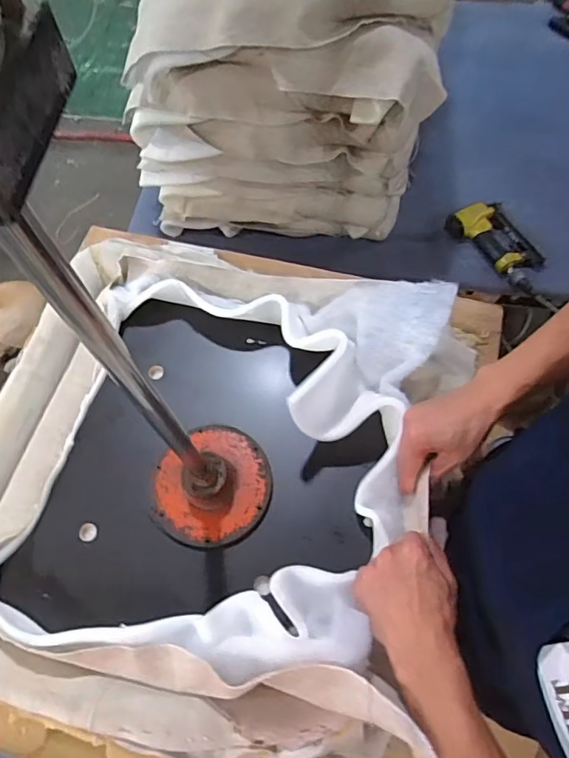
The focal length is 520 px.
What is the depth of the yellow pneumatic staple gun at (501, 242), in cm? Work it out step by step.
Edges: (447, 217), (532, 287)
Real span ≈ 24.1 cm
Span in the image = √((532 - 447)² + (287 - 217)²) = 110 px
Depth = focal length × real span / span in the image = 520 × 24.1 / 110 = 113.9 cm
